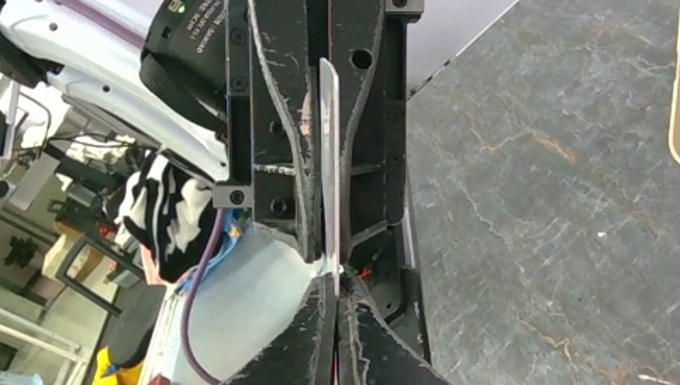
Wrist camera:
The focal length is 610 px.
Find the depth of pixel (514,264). 46.5 centimeters.
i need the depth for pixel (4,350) 452.8 centimeters.
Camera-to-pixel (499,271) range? 47.2 centimeters.
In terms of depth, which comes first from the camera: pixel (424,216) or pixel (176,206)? Pixel (424,216).
